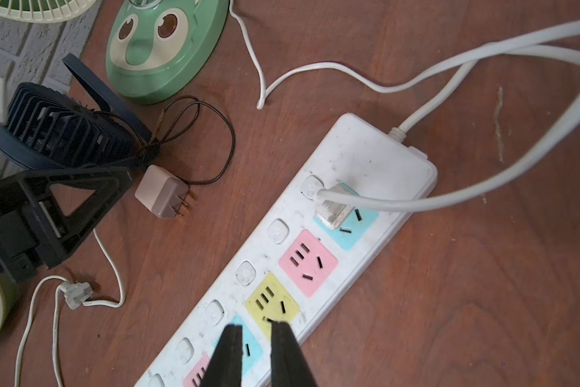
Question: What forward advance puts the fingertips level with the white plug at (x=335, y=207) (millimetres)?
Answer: 104

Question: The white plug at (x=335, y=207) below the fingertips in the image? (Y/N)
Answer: N

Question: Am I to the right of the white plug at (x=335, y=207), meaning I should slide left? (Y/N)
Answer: N

